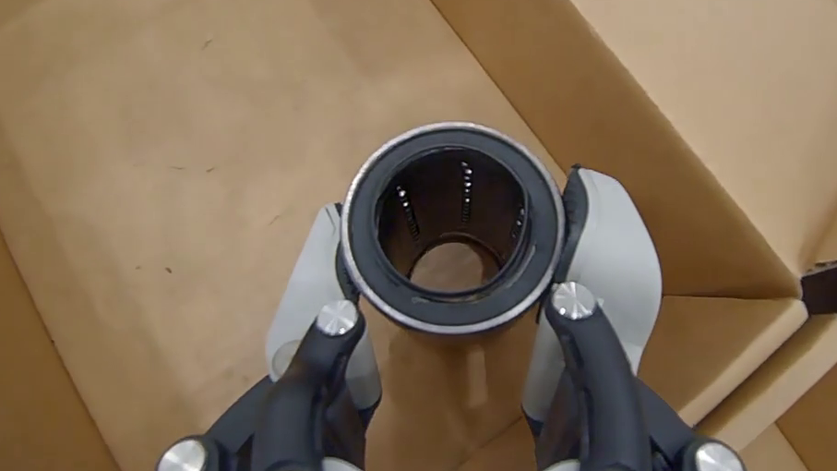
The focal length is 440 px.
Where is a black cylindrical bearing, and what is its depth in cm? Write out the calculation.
Position in the image: (451, 308)
Endpoints: (341, 229), (562, 229)
Apparent span = 562 - 341 = 221 px
Actual span ~ 5.2 cm
Depth = focal length * actual span / apparent span = 440 * 5.2 / 221 = 10.4 cm
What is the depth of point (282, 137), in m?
0.18
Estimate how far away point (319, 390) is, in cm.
7.5
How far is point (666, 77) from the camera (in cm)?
12.7
